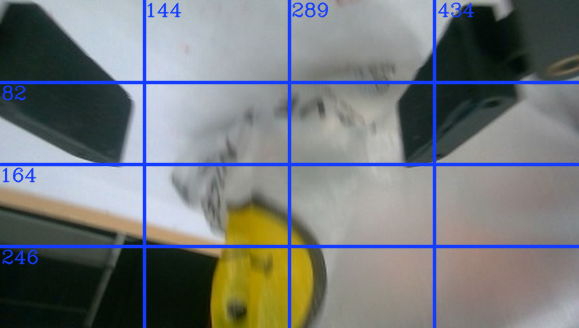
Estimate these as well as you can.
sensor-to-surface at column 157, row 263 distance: 1.61 metres
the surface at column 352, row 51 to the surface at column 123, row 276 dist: 1.64 metres
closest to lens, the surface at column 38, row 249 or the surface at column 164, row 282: the surface at column 38, row 249
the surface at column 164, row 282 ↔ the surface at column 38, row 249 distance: 0.59 metres
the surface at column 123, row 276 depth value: 1.44 metres
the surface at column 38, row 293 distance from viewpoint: 1.20 metres
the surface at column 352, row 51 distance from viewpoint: 0.18 metres
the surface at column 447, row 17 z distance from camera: 0.16 metres
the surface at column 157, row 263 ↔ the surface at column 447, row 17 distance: 1.77 metres
